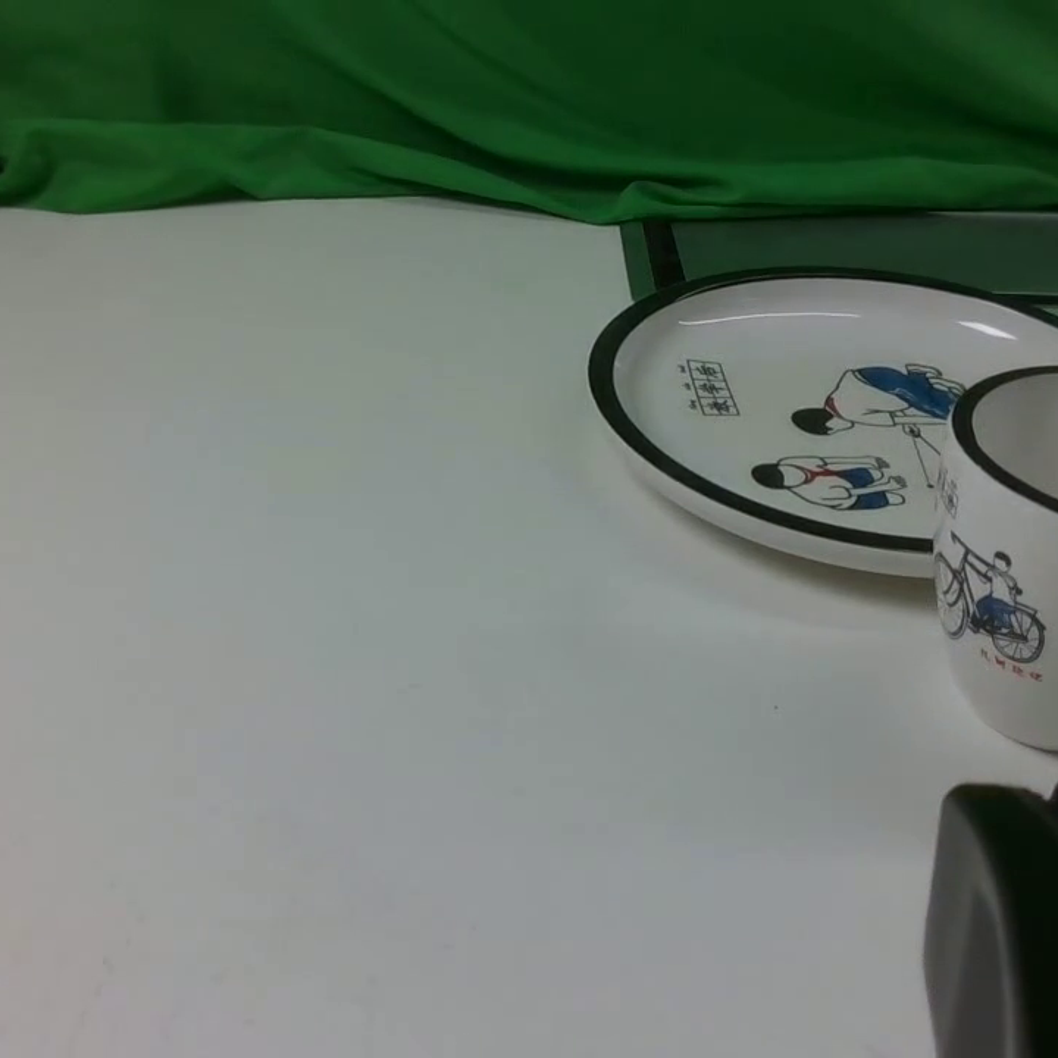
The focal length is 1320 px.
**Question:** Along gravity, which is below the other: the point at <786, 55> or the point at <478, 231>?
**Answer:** It's the point at <478, 231>.

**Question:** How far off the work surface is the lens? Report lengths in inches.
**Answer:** It's 8.9 inches up.

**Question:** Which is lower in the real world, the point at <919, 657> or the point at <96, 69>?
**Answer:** It's the point at <919, 657>.

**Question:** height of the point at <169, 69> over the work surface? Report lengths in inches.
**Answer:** It's 2.0 inches up.

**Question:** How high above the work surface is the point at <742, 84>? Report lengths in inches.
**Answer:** It's 2.1 inches up.

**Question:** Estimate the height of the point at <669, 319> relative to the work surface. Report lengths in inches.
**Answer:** Its height is 0.7 inches.

